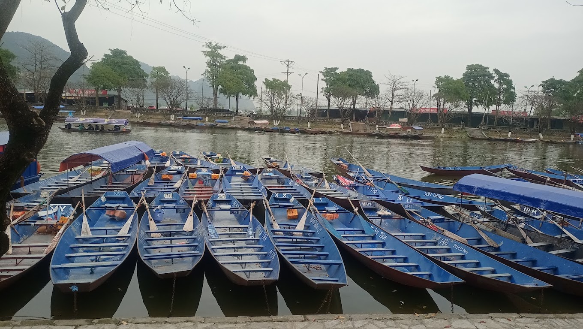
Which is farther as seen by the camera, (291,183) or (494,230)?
(291,183)

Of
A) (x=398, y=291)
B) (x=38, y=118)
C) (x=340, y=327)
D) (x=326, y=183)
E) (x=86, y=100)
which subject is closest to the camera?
(x=38, y=118)

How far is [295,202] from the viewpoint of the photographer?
1279 centimetres

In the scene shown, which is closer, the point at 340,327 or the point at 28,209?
the point at 340,327

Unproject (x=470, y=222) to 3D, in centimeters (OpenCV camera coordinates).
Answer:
(566, 183, 1094)

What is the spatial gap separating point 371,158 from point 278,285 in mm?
24968

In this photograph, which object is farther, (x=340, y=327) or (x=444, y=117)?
(x=444, y=117)

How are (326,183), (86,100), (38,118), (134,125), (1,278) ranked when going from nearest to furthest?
1. (38,118)
2. (1,278)
3. (326,183)
4. (134,125)
5. (86,100)

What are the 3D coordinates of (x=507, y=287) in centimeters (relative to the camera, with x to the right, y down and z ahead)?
(452, 256, 725)

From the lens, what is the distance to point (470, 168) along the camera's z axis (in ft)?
79.2

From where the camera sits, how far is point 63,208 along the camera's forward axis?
36.2 feet

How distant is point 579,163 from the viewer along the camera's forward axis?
35.4 metres

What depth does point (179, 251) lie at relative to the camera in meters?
8.59

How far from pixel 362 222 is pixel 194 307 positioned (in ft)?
18.9

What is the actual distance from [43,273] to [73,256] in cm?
125

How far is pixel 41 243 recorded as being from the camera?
860 cm

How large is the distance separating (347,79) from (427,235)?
196ft

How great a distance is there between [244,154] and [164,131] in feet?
76.2

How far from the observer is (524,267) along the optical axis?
8.22m

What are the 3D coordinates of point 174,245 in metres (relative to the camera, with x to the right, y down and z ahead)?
(-2.81, 1.95, 8.33)

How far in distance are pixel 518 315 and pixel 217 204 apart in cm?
924

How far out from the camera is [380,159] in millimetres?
31719

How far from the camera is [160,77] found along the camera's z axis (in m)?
67.4
